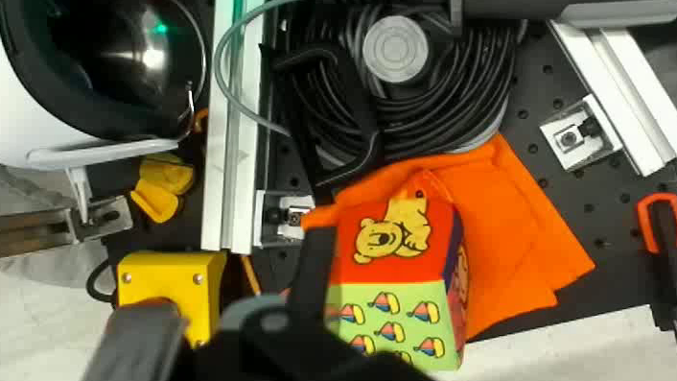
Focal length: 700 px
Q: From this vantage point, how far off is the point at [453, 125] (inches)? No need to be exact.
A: 19 in
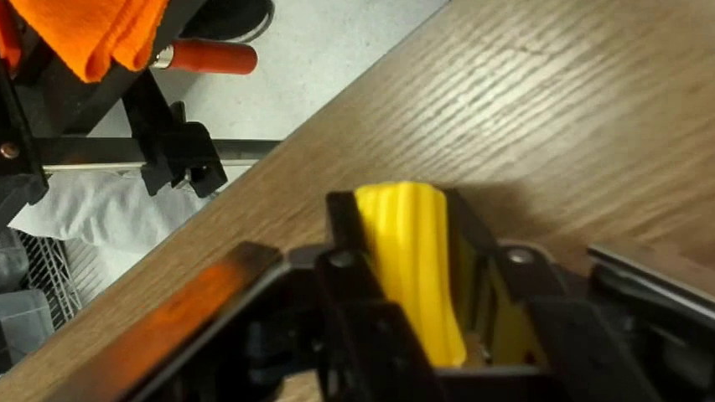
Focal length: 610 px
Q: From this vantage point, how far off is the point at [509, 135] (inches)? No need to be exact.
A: 7 in
